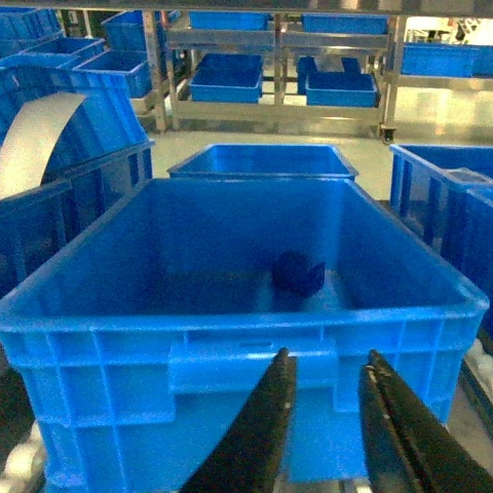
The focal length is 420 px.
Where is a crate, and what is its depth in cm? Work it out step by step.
Pixel: (140, 338)
Opposite edges: (0, 339), (478, 326)
Apparent span = √((478 - 0)² + (339 - 326)²) = 478 px
Actual span ≈ 29.6 cm
Distance from the camera = focal length · actual span / apparent span = 420 · 29.6 / 478 = 26.0 cm
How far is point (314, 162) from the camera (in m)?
1.023
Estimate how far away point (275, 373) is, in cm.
8.7
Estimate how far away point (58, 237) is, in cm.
60.3
